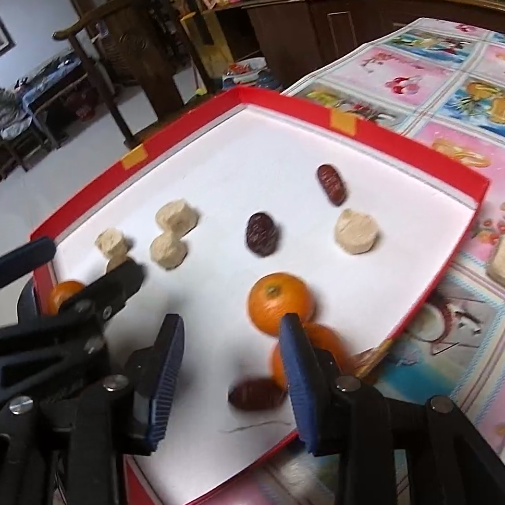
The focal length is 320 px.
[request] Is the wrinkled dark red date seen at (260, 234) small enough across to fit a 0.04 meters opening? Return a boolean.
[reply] true
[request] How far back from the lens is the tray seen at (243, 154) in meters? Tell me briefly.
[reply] Its depth is about 0.27 meters.
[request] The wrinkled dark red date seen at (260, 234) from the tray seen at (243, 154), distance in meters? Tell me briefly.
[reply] Roughly 0.11 meters in a straight line.
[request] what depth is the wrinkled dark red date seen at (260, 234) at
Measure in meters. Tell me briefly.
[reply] Its depth is about 0.19 meters.
